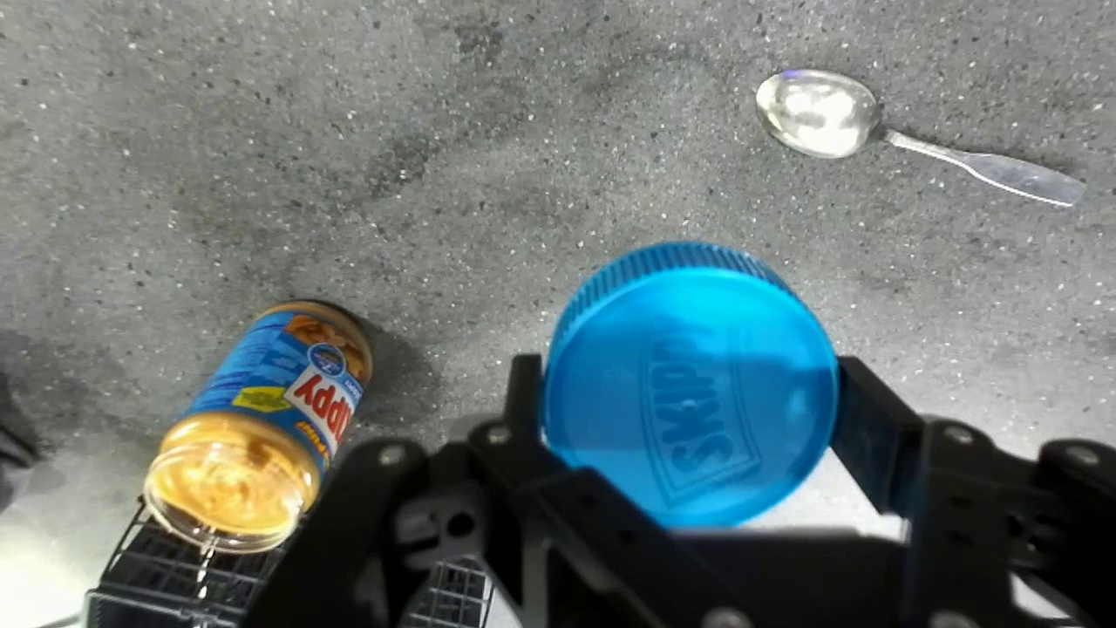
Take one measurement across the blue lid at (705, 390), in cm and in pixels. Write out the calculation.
True size ≈ 7.2 cm
Edges: (570, 303), (817, 463)
Size in pixels = √((817 − 570)² + (463 − 303)²) = 294 px
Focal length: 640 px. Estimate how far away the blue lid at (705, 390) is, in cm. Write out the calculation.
Depth = focal length × true size ÷ size in pixels = 640 × 7.2 ÷ 294 = 15.7 cm
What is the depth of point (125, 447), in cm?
44.3
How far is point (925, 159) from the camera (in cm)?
31.5
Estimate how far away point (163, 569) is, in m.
0.35
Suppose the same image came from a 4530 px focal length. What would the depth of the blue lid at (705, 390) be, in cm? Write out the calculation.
Depth = focal length × true size ÷ size in pixels = 4530 × 7.2 ÷ 294 = 110.9 cm
